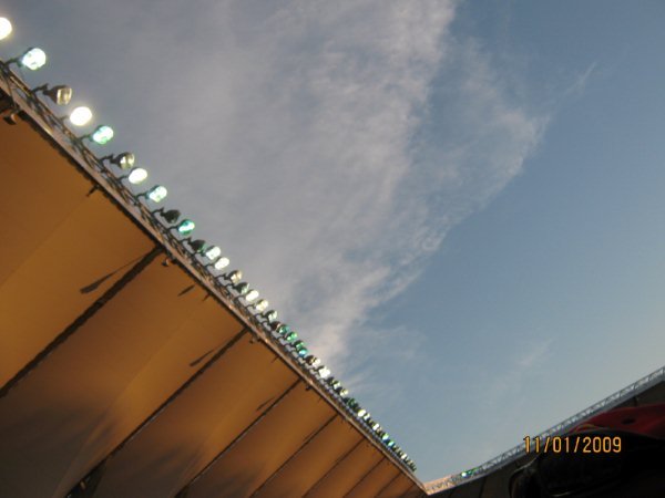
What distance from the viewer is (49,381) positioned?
14945 millimetres

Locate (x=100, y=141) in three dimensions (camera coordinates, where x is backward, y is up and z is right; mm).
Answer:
(-13469, 2626, -5643)

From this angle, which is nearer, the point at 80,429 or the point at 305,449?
the point at 80,429

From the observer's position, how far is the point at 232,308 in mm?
18516

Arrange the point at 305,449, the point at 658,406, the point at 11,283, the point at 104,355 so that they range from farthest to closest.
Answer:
the point at 305,449 → the point at 104,355 → the point at 11,283 → the point at 658,406

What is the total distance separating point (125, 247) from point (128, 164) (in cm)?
217

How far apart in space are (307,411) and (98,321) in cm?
1399

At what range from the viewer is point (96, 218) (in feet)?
44.1

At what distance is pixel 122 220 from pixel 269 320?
9.03 meters

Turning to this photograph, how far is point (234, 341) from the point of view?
19734 mm

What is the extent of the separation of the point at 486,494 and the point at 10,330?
31.0 meters

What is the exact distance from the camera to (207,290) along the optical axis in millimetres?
17172

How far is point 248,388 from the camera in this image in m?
22.1

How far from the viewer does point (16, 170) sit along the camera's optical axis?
11.6 m

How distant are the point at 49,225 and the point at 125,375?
19.5 ft

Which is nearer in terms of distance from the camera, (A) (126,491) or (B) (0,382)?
(B) (0,382)

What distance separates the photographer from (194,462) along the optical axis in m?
22.2

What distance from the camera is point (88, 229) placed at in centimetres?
1343

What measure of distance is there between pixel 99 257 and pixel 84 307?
1.53m

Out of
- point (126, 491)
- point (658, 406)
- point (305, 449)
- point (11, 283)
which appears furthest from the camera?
point (305, 449)

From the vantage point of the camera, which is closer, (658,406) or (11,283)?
(658,406)

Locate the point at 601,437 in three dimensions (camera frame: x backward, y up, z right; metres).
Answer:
(-3.72, -1.27, 1.80)

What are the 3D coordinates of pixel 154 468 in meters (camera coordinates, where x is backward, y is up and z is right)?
(-20.75, -8.24, -6.66)
